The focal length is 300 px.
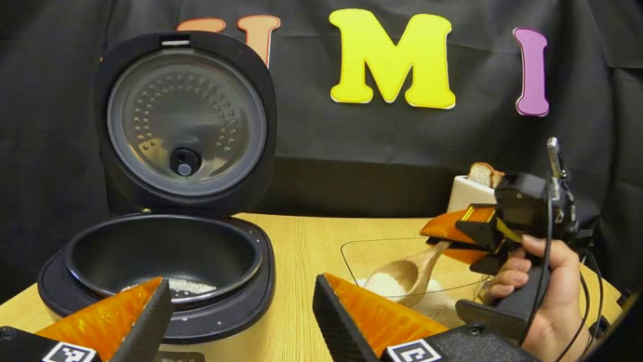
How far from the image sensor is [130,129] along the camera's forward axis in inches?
10.97

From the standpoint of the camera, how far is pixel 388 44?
0.691 metres

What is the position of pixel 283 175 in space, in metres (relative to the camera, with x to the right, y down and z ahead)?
(-0.101, -0.017, 0.780)

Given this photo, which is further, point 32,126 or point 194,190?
point 32,126

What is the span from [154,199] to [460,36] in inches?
32.90

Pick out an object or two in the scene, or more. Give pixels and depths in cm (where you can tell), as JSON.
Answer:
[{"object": "rice cooker", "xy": [178, 282], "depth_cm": 30.8}, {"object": "clear rice container", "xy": [370, 258]}]

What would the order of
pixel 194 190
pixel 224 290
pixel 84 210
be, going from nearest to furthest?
1. pixel 224 290
2. pixel 194 190
3. pixel 84 210

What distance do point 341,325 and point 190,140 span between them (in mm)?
283

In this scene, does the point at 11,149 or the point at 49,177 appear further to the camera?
the point at 49,177

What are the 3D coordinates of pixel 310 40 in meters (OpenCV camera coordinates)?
(-0.011, -0.423, 0.710)

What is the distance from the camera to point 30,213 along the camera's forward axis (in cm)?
54.4

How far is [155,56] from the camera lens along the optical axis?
0.778 ft

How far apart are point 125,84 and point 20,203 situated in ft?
2.385

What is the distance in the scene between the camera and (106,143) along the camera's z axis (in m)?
0.270

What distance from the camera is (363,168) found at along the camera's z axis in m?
0.781

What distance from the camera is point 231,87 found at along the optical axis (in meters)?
0.281

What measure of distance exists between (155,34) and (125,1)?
812 millimetres

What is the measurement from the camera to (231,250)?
305 mm
